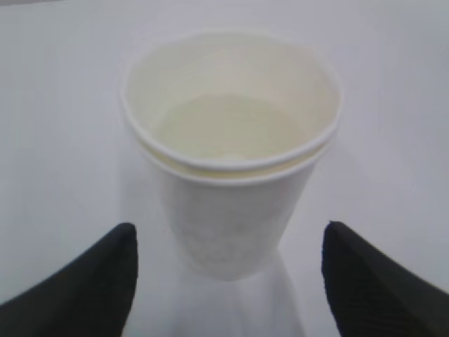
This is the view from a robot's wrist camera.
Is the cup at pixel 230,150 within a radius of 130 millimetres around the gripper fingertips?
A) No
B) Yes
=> B)
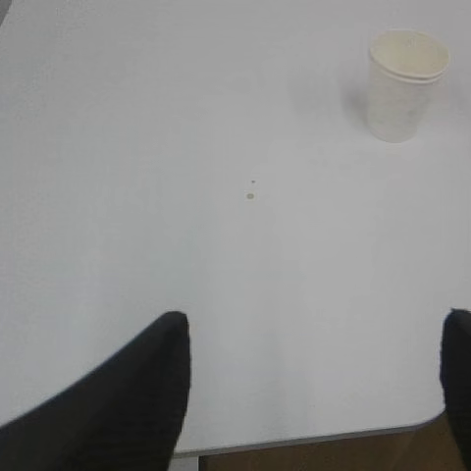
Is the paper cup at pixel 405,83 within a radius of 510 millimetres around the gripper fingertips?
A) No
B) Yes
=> B)
